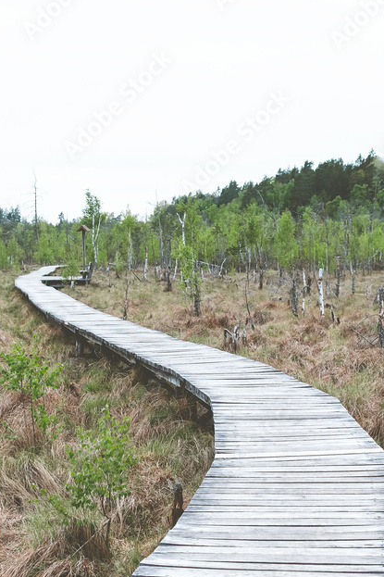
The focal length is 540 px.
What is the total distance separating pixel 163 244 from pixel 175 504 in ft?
124

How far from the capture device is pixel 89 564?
164 inches

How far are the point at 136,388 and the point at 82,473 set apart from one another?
175 inches

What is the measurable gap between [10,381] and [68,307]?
9394mm

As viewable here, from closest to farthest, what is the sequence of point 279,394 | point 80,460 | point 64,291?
point 80,460 → point 279,394 → point 64,291

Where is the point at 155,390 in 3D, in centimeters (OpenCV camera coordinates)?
(-60, 167, 878)

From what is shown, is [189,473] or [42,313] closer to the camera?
[189,473]

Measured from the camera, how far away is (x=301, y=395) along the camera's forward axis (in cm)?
665

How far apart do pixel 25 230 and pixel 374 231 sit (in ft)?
137

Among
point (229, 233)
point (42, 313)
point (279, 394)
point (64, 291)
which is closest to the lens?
point (279, 394)

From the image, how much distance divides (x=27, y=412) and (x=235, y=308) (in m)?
11.4

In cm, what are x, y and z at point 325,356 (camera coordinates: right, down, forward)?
(263, 134, 1078)

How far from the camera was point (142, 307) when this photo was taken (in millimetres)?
19552

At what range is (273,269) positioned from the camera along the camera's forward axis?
157 ft

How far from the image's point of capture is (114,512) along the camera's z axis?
4.85m

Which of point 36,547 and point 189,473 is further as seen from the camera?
point 189,473

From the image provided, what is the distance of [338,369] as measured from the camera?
9524mm

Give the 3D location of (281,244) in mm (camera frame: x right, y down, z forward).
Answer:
(5114, -2474, 31176)

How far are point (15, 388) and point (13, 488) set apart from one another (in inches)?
58.5

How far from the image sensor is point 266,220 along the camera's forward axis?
45.7 meters

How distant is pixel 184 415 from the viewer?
7.66 m

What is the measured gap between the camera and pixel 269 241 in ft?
127
